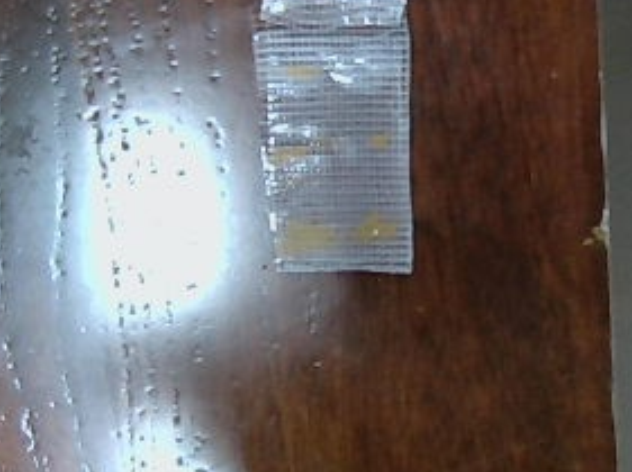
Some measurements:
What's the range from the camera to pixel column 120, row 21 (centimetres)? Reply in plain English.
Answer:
Relative to the camera, pixel column 120, row 21 sits at a depth of 23.3 centimetres.
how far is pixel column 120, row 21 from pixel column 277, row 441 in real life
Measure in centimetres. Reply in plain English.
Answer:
From pixel column 277, row 441 to pixel column 120, row 21 it is 10.2 centimetres.
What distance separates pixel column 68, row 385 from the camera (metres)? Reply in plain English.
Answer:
The estimated depth of pixel column 68, row 385 from the camera is 0.251 metres.
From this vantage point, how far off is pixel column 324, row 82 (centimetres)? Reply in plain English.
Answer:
The range from the camera to pixel column 324, row 82 is 23.0 centimetres.
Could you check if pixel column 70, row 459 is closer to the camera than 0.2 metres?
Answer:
No
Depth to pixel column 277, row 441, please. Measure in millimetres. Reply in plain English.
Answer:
Pixel column 277, row 441 sits 248 millimetres from the camera.
